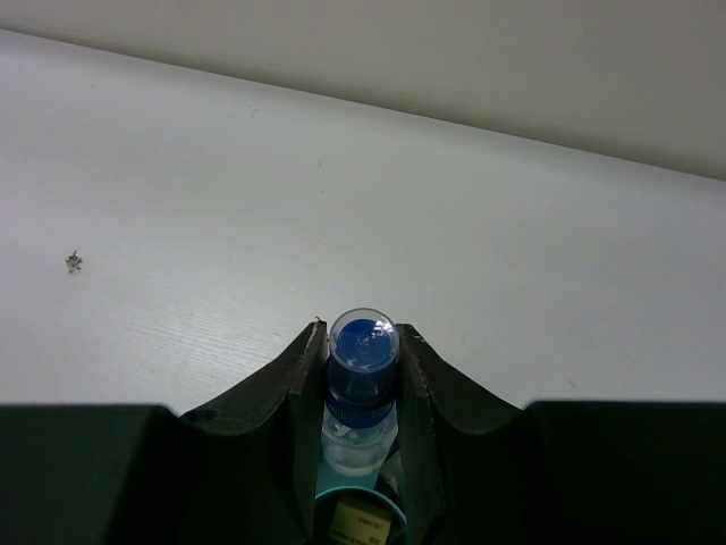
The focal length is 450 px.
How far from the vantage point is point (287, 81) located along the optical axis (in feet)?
1.60

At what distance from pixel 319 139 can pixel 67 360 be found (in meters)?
0.30

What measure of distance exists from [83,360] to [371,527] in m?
0.26

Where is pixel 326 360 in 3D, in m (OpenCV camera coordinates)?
(-0.009, 0.026, 0.128)

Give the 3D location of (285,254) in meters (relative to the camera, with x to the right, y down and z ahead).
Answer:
(-0.065, -0.014, 0.397)

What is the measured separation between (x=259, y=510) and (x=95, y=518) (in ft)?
0.12

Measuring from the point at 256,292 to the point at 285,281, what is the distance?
26 mm

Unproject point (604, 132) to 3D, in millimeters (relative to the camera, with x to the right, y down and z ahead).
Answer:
(236, -133, 426)

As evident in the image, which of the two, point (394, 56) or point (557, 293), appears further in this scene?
point (394, 56)

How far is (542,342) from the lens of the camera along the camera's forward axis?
1.172 ft

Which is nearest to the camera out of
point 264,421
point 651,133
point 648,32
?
point 264,421

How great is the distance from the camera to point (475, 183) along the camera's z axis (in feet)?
1.41

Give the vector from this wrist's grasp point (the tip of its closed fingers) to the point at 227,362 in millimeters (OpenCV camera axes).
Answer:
(-104, 52, 205)

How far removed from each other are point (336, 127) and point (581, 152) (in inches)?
9.79

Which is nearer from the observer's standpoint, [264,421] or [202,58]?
[264,421]

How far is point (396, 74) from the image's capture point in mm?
439

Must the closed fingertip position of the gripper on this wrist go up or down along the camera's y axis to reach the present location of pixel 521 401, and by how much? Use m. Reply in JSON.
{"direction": "down", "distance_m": 0.078}

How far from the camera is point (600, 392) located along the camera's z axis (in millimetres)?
339

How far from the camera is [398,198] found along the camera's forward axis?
423 mm

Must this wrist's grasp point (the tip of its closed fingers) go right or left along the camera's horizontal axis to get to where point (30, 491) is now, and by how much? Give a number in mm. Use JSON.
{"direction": "left", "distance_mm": 22}

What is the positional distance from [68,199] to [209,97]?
0.586ft

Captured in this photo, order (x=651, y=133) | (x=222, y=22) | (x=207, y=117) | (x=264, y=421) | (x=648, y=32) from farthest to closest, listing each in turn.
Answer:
(x=207, y=117), (x=222, y=22), (x=651, y=133), (x=648, y=32), (x=264, y=421)

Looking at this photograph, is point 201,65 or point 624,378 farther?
point 201,65

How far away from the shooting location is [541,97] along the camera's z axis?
413mm

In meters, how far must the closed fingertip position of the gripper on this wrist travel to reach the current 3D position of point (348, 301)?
0.23

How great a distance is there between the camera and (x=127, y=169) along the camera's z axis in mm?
444

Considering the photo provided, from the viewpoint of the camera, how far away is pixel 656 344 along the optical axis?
355 millimetres
